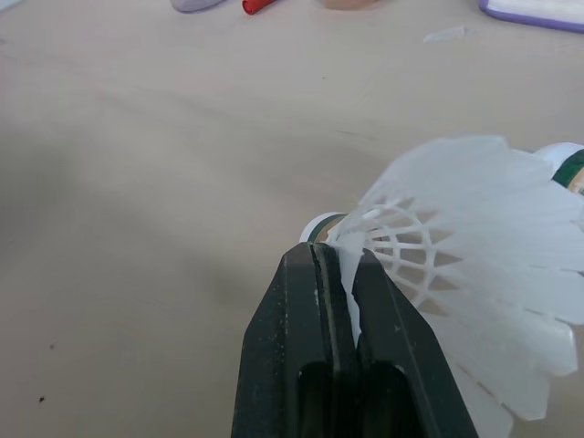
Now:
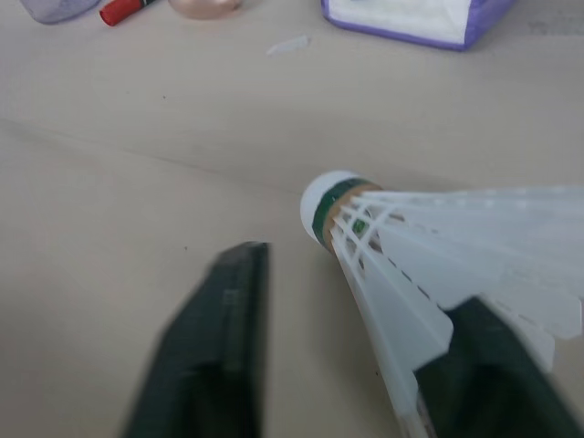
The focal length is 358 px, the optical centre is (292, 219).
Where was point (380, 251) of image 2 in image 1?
out of view
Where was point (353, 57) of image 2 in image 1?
[519, 46]
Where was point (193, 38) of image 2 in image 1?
[337, 27]
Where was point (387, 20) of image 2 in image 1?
[559, 10]
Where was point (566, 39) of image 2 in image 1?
out of view
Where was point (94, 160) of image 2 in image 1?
[270, 131]
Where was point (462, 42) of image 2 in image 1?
out of view
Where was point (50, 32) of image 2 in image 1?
[189, 20]
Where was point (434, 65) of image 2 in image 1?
out of view
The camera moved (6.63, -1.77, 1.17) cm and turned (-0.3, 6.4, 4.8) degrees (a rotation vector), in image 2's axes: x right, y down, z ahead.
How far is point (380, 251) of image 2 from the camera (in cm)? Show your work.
Same point in image 1: out of view, so can't triangulate
Estimated depth ≈ 8.7 cm
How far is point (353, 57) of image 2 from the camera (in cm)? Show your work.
Same point in image 1: (519, 46)
Lens distortion: small
Corrected for the turn = (519, 46) rotated by (0.3, -6.4, -4.8) degrees = (453, 38)
Parallax in x = 453 - 353 = 100 px
Pixels from centre = 453 - 292 = 161 px
Depth = (focal length × move right - pixels from centre × move ahead) / parallax = (358 × 6.63 - 161 × 1.17) / 100 = (2373.54 - 188.37) / 100 = 2185.17 / 100 = 21.9 cm
